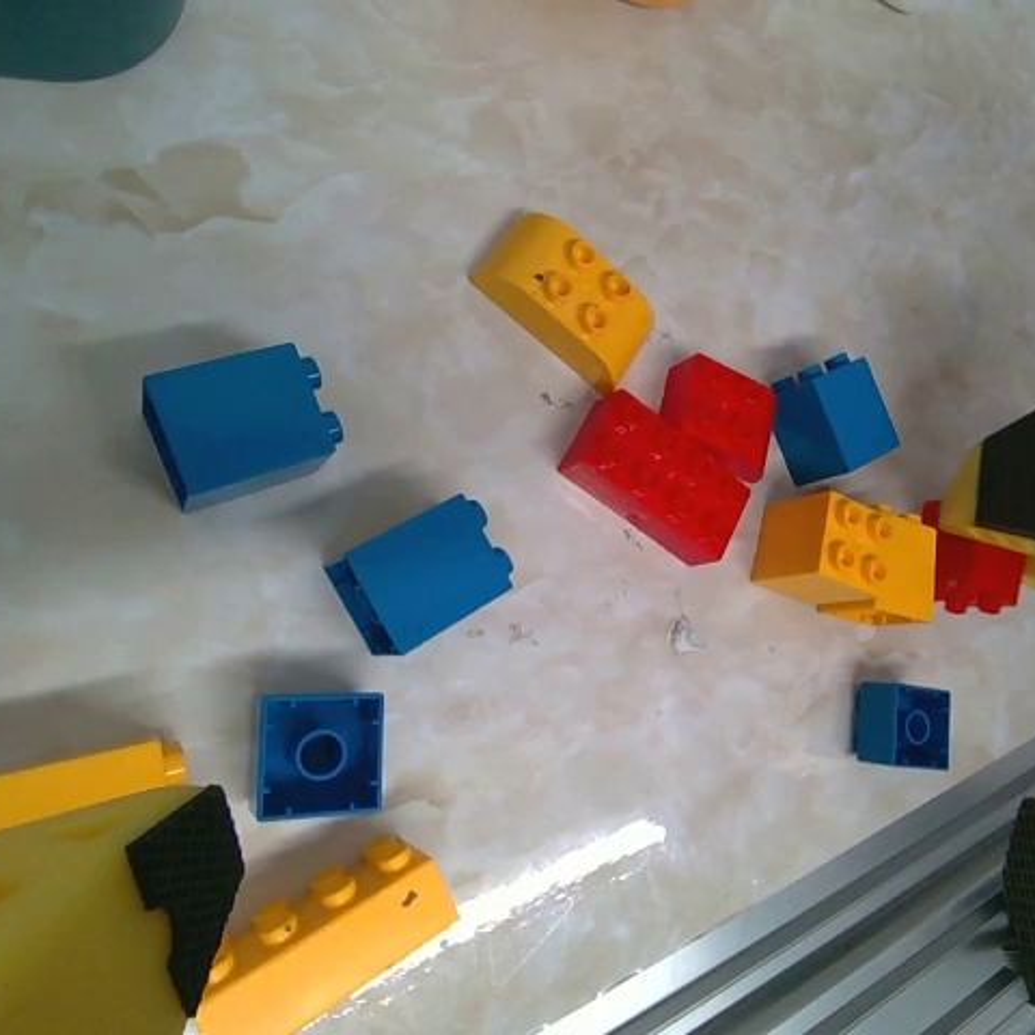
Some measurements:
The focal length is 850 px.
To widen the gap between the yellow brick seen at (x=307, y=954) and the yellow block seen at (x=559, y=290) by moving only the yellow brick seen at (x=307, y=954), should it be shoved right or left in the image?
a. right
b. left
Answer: b
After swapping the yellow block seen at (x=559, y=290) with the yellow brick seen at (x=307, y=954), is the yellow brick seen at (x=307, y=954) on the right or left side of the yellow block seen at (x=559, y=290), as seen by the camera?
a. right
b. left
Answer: a
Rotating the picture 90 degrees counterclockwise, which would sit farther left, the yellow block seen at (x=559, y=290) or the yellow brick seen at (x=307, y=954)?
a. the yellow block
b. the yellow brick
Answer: a
